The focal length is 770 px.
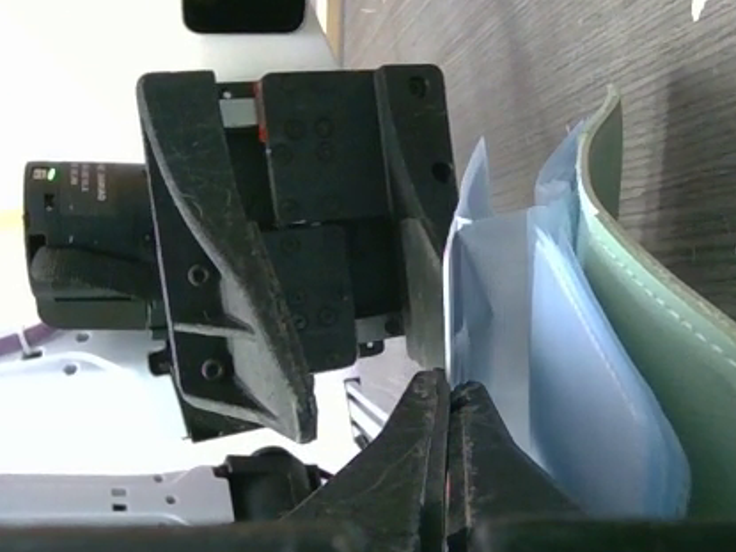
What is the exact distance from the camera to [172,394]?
0.382 m

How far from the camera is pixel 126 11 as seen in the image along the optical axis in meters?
0.763

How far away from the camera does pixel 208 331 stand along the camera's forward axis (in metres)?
0.232

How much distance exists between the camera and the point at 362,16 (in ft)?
1.688

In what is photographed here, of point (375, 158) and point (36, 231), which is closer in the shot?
point (375, 158)

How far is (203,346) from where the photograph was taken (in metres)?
0.242

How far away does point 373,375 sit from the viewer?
2.175ft

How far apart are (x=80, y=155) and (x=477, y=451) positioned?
733mm

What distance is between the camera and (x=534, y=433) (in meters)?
0.135

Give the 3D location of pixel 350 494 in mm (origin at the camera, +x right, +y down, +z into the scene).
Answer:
(-2, 25, 88)

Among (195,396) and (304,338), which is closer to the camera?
(195,396)

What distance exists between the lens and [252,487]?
0.505 metres

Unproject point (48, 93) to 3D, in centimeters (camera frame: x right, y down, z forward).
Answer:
(-29.0, -16.8, 75.4)

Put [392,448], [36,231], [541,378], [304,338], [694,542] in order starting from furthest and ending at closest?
[36,231]
[304,338]
[541,378]
[392,448]
[694,542]

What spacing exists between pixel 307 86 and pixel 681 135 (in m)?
0.119

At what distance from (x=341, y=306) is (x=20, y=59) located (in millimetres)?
607

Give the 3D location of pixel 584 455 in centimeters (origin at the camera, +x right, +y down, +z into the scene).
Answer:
(3.5, 2.9, 11.8)

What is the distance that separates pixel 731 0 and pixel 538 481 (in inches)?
5.46

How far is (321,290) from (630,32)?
0.126m

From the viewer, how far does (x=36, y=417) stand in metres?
0.373

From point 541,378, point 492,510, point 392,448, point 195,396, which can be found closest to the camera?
point 492,510

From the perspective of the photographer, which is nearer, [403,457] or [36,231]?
[403,457]

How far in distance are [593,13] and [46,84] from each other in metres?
0.639
